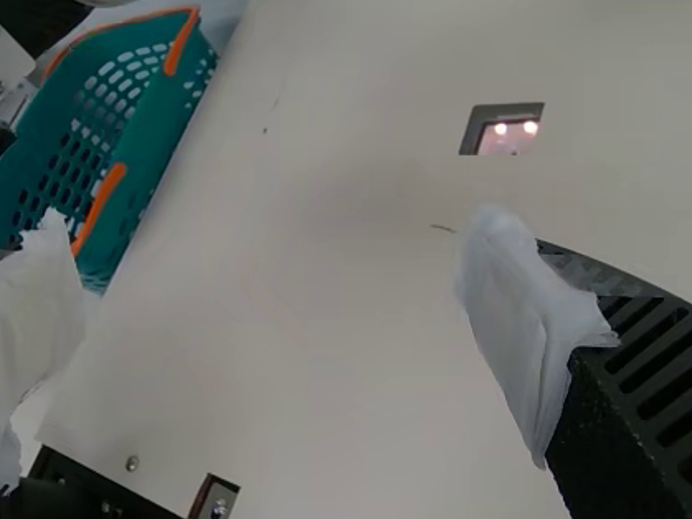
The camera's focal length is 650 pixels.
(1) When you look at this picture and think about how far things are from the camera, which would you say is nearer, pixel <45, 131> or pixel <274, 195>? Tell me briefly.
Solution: I'd say pixel <274, 195>.
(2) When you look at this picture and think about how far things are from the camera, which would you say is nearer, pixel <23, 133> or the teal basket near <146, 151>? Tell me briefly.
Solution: I'd say the teal basket near <146, 151>.
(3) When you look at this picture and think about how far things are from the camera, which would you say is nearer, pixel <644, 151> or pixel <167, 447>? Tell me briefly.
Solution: I'd say pixel <644, 151>.
